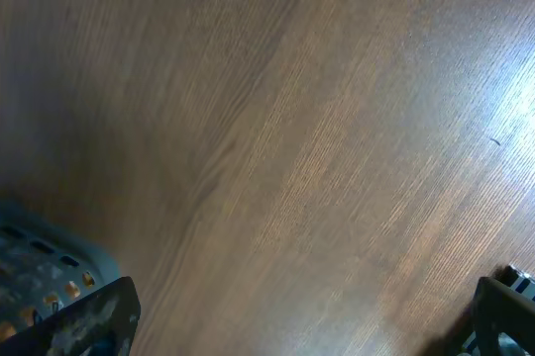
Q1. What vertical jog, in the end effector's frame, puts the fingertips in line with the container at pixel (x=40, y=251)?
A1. Down by 143 mm.

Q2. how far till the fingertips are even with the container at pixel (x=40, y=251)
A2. Approximately 203 mm.

